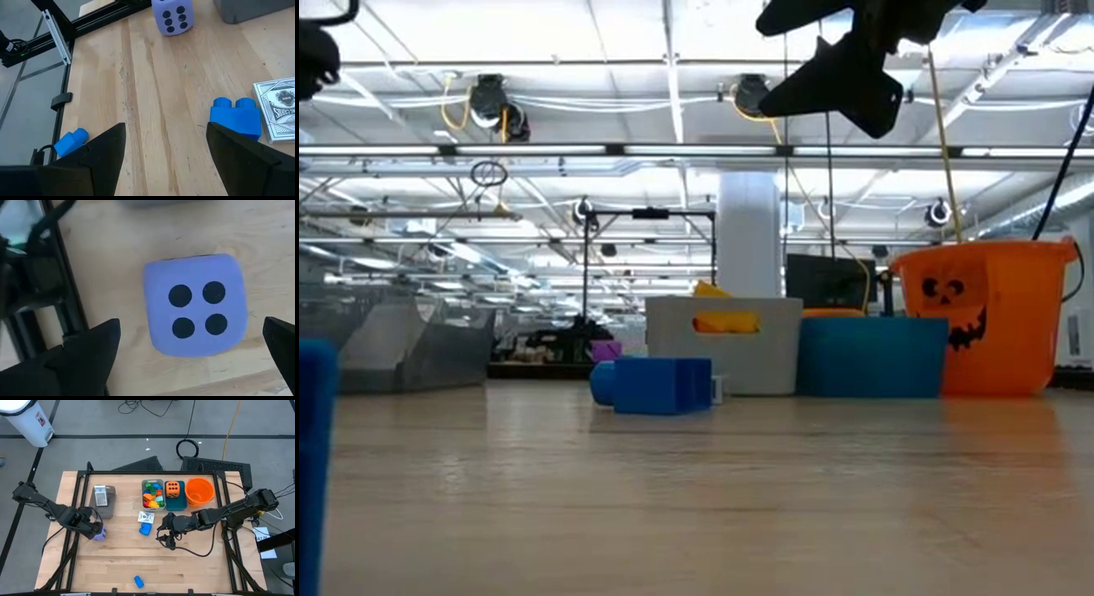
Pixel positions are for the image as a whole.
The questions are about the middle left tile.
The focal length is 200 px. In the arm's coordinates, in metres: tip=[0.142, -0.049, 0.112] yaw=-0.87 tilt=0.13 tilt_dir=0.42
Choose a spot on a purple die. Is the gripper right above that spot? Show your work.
Purple die: at (194, 306)
Going straight down, the gripper lands at: (183, 301)
Offset right in the picture ≈ 0.008 m
Offset up in the picture ≈ -0.004 m
Picture right, in the arm's axes = (cos(yaw), sin(yaw)) = (cos(-0.87), sin(-0.87)) = (0.645, -0.764)
Picture up, in the arm's axes = (-sin(yaw), cos(yaw)) = (0.764, 0.645)
Move = offset right × picture right + offset up × picture up = 0.008 × (0.645, -0.764) + (-0.004) × (0.764, 0.645) = (0.002, -0.009) m
Goal = tip + move = (0.142, -0.049) + (0.002, -0.009) = (0.144, -0.058) m
Length of the move = √(0.002² + (-0.009)²) = 0.009 m
Lined up (within 0.02 m)? 0.009 < 0.02, so yes
